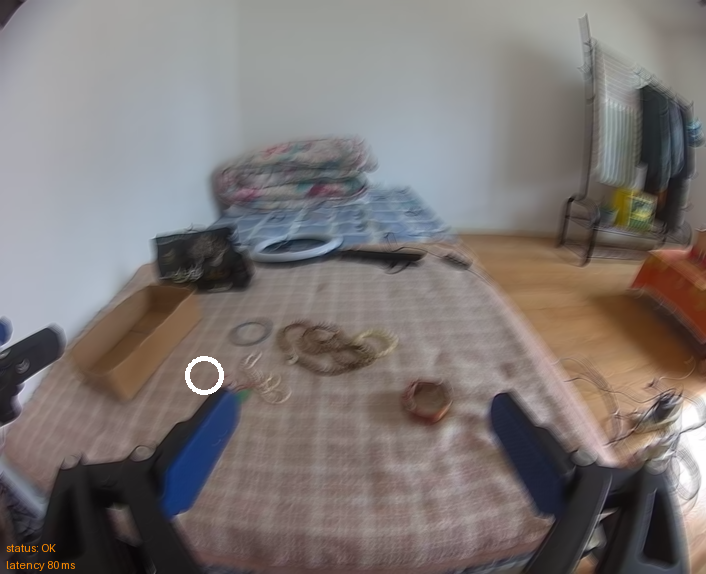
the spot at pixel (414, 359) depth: 0.43 meters.
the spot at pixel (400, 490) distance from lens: 0.25 meters.
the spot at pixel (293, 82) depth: 1.49 meters.
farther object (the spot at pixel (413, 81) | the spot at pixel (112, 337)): The spot at pixel (413, 81).
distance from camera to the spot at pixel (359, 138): 1.67 meters.
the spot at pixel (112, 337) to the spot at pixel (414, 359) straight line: 0.57 meters.
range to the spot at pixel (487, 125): 1.61 meters.
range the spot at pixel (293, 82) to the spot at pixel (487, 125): 1.23 meters.
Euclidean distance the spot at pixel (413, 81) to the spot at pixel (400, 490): 1.94 meters.
